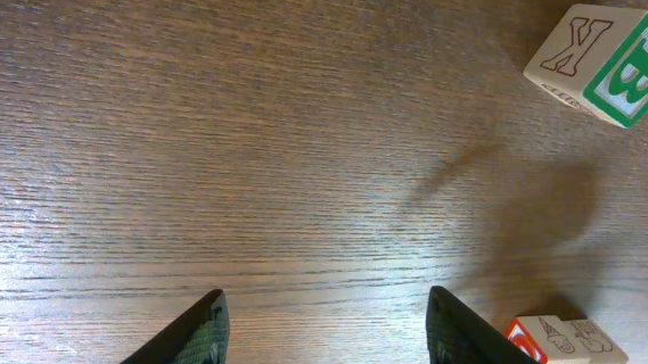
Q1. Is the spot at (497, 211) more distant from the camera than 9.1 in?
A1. no

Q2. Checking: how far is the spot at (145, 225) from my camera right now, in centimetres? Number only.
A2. 14.9

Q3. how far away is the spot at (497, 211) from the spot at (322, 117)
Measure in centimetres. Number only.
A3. 10.1

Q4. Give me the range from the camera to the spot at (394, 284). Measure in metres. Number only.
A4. 0.191

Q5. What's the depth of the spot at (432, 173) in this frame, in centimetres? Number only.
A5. 16.1

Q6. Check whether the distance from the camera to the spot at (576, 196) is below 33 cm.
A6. yes

